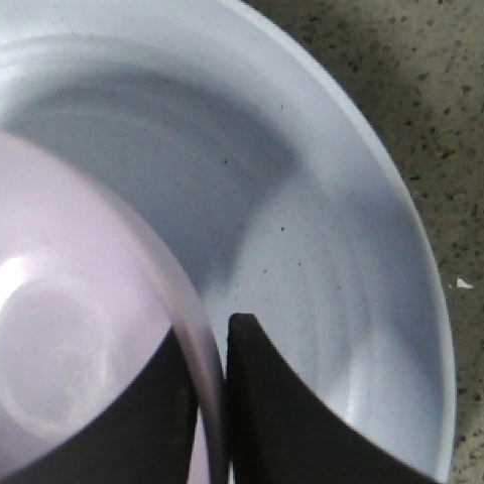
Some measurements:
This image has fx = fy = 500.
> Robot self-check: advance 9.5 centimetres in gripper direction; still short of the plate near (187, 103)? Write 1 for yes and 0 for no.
0
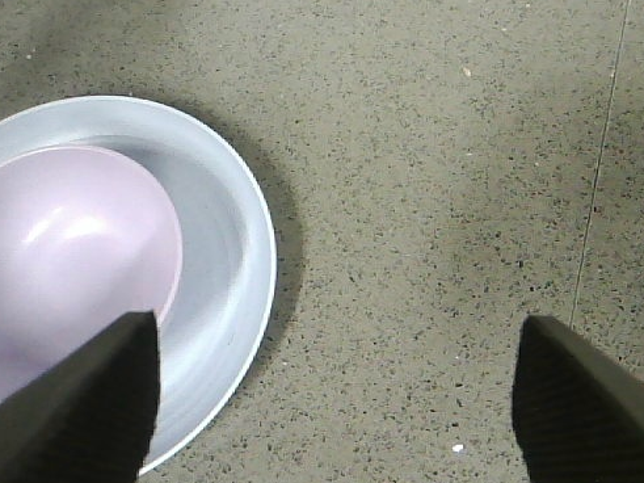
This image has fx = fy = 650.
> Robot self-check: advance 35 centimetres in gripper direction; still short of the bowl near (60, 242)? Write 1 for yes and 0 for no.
0
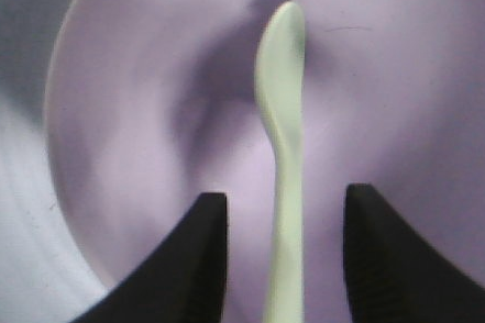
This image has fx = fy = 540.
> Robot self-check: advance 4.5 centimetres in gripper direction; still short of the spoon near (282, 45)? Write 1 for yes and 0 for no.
1
